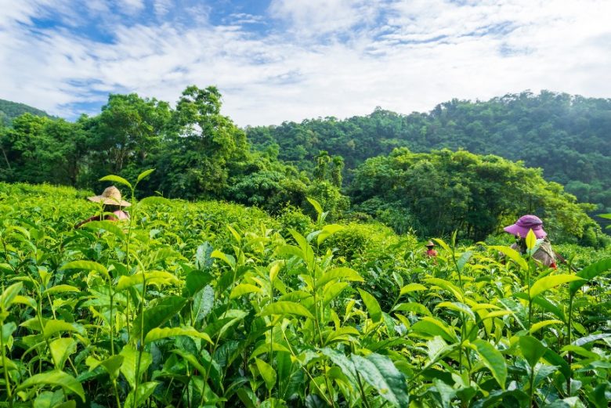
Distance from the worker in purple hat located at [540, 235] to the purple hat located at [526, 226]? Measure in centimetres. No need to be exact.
33 cm.
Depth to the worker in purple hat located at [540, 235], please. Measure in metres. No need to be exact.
3.18 m.
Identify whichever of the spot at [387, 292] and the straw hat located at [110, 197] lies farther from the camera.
The straw hat located at [110, 197].
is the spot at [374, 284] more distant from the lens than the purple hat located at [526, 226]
No.
